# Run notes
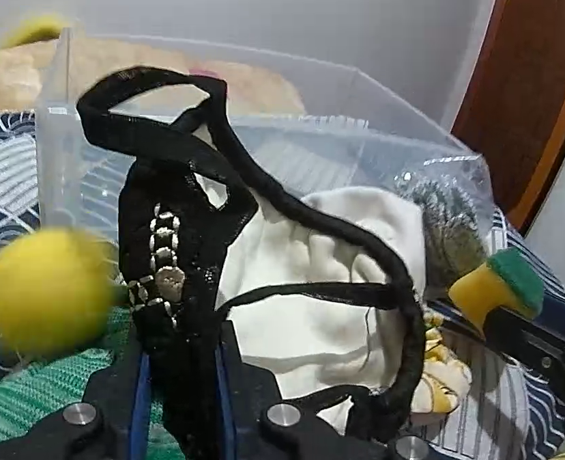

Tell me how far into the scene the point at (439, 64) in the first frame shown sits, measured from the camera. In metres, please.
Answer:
2.12m
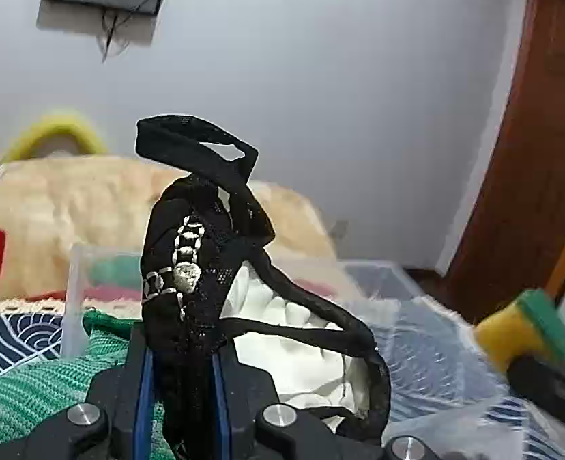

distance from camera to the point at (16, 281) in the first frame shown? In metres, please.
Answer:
0.11m
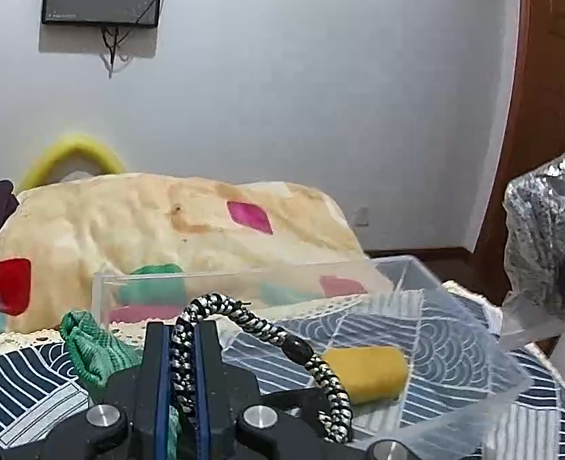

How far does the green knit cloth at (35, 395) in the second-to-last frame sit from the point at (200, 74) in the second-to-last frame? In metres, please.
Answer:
1.51m
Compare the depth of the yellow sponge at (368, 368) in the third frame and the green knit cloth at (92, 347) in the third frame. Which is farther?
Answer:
The yellow sponge
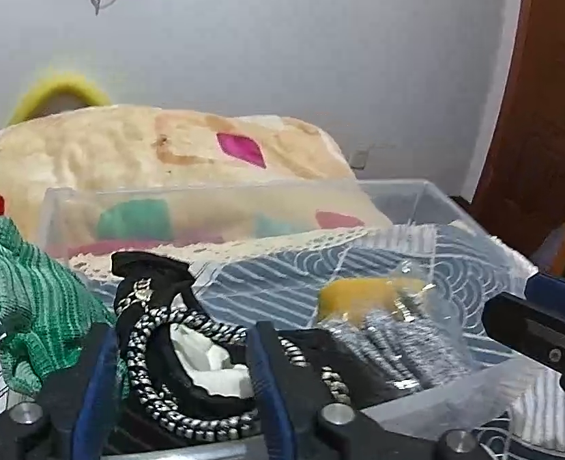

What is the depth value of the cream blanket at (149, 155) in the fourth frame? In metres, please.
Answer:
0.63m
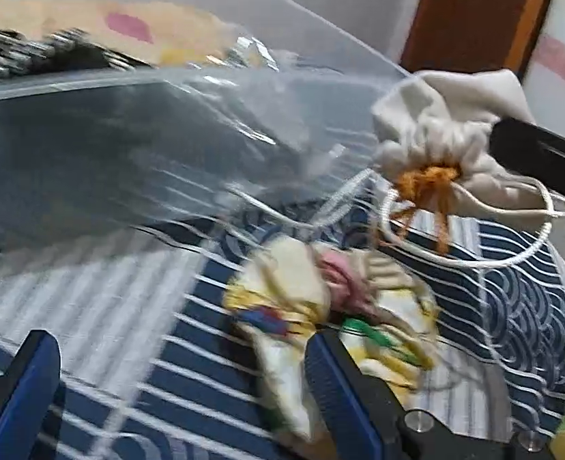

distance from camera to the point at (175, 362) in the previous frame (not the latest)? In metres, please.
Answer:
0.13m
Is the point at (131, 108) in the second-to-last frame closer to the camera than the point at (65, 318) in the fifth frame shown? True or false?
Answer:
False
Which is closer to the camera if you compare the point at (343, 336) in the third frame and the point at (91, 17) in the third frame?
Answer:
The point at (343, 336) in the third frame
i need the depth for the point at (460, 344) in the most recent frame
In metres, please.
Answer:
0.17m
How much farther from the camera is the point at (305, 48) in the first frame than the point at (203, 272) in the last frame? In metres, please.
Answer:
1.56m
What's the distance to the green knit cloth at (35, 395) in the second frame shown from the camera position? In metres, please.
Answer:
0.09m
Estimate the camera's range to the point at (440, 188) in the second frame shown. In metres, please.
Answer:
2.24m
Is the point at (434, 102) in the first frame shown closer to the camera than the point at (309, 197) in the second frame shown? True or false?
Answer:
False
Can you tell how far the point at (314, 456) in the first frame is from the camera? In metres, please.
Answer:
0.07m
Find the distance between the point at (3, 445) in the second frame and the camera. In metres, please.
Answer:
0.06m
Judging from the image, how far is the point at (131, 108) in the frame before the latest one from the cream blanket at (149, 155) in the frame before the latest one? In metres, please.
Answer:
0.17m
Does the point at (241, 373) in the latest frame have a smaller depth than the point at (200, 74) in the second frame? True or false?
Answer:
True
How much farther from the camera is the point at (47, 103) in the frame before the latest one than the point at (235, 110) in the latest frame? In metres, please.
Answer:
1.08m
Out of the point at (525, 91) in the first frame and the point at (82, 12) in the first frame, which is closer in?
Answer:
The point at (82, 12) in the first frame
